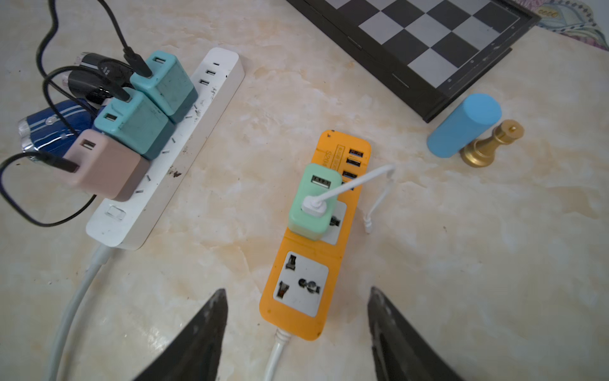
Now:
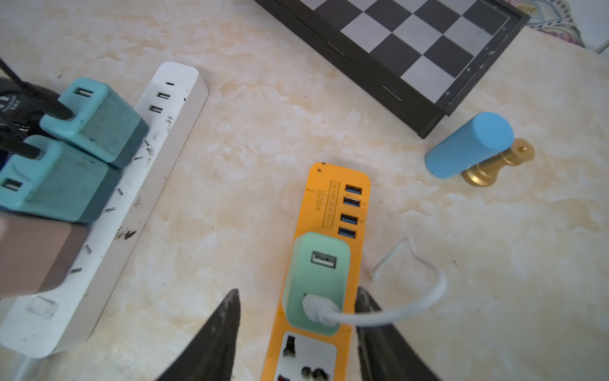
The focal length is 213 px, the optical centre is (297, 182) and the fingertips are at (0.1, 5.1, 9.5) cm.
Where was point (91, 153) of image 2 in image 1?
[159, 105]
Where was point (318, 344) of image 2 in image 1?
[314, 264]
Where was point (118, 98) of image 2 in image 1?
[181, 67]
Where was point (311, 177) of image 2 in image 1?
[321, 140]
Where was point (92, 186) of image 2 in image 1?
[157, 130]
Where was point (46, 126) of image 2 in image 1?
[133, 81]
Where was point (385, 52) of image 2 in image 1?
[396, 44]
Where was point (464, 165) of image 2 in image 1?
[460, 145]
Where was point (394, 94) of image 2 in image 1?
[402, 81]
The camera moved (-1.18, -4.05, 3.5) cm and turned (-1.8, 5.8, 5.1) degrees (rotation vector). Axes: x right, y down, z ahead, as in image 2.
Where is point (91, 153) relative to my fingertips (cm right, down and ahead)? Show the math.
Match in image 1: (159, 105)
Lens distortion: small, but non-square pixels can throw off triangulation
Estimated depth: about 14.4 cm
Right of the camera: about -13.9 cm
Down from the camera: about -1.8 cm
Offset = (right, down, depth) - fingertips = (-13.9, -1.8, 14.4) - (0.1, 5.1, 9.5) = (-14.0, -6.9, 4.9) cm
Would closing now pinch that exact spot? no
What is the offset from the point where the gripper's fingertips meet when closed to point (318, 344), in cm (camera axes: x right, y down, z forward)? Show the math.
Match in image 1: (314, 264)
Lens distortion: small
Without the rotation = (314, 264) rotated by (1.8, -5.8, -5.1) degrees = (299, 255)
Shift in y = 255 - 344 = -89 px
Pixels from centre = 255 - 182 = 73 px
Depth = (focal length * move down - pixels from centre * move ahead) / shift = (213 * (-4.05) - 73 * 3.5) / (-89) = (-862.65 - 255.5) / (-89) = -1118.15 / (-89) = 12.6 cm
Right of the camera: about 1.3 cm
Down from the camera: about 9.0 cm
Offset = (right, down, depth) - fingertips = (1.3, 9.0, 12.6) - (0.1, 5.1, 9.5) = (1.2, 3.9, 3.1) cm
Would closing now pinch that exact spot? no
